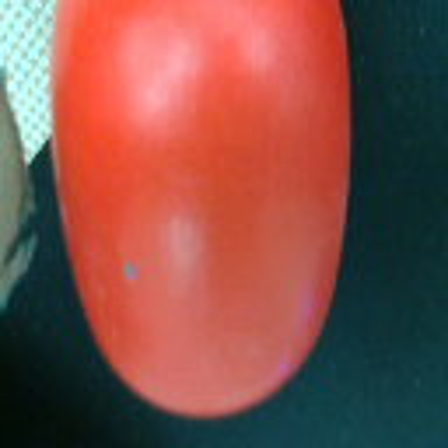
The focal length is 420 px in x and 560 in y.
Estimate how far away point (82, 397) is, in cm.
13.5
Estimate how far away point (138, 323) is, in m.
0.07
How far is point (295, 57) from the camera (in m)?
0.06
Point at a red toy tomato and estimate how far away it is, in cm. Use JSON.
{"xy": [204, 152], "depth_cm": 5.7}
